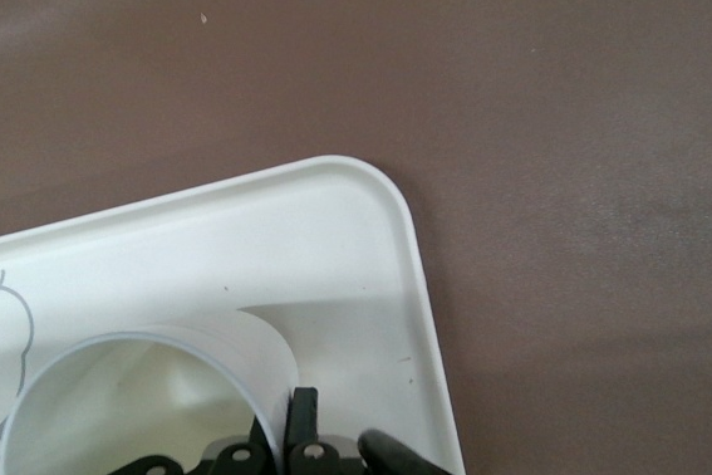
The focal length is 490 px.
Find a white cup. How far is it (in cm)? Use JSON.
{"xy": [163, 390], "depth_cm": 19.2}
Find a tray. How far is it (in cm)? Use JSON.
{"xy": [304, 245], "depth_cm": 20.4}
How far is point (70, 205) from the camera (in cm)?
23.3
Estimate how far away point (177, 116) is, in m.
0.225
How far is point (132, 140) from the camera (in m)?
0.229
